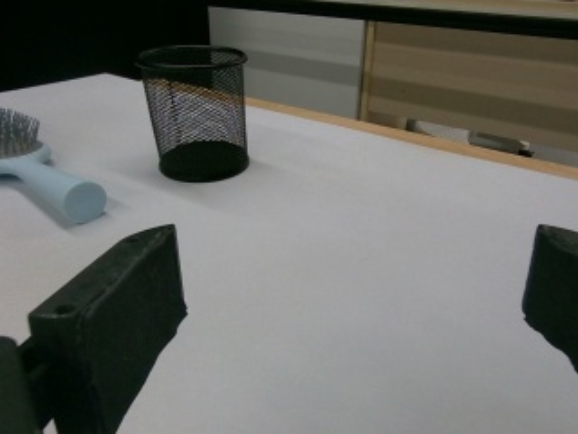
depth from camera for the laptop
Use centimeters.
The camera can't see the laptop from here.

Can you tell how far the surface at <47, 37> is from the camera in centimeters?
96.0cm

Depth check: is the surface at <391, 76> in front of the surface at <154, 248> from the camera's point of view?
No

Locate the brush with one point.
<17, 158>

